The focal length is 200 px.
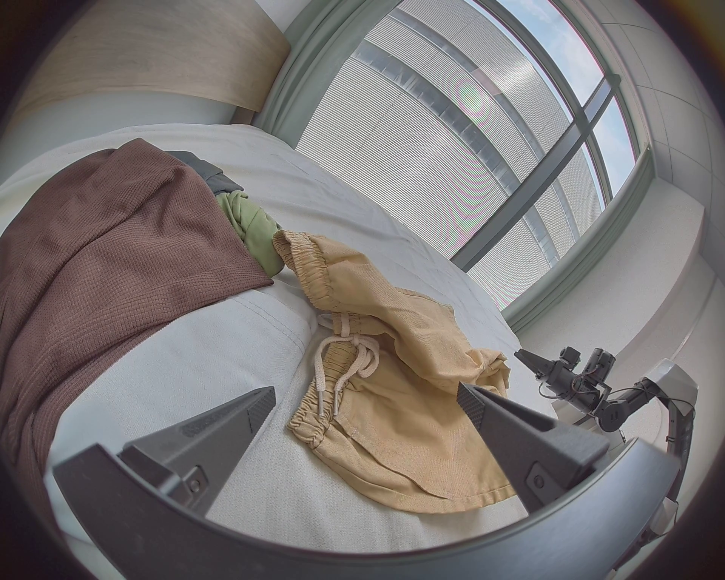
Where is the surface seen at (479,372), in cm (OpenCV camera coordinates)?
(15.1, 10.6, 21.9)

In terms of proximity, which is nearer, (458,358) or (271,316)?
(271,316)

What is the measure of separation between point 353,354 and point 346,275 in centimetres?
8.2

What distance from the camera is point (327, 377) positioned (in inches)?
6.51

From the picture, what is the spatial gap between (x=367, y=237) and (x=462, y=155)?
102.8cm

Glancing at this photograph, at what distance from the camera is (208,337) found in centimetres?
10.9

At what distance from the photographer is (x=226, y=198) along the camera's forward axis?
0.186 meters

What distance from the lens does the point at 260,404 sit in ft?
0.246

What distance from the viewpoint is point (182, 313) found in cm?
10.3

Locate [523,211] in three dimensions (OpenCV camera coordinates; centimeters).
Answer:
(110.3, -54.6, 105.0)

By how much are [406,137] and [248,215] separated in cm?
113.1

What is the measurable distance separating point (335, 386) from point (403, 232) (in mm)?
804

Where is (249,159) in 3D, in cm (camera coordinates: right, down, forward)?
(-29.2, -34.0, 40.6)

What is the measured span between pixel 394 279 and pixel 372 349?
0.243 metres

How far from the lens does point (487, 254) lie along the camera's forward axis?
4.236 feet

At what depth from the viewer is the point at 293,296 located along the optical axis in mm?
194

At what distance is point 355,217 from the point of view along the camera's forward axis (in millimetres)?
549

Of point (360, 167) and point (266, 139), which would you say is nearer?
point (266, 139)

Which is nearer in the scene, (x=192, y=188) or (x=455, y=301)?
(x=192, y=188)

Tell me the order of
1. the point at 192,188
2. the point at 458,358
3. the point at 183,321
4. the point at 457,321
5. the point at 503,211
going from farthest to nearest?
the point at 503,211
the point at 457,321
the point at 458,358
the point at 192,188
the point at 183,321

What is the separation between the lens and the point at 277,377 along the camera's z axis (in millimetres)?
135

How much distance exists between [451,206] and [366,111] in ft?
2.577

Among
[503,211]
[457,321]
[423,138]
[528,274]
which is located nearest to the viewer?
[457,321]
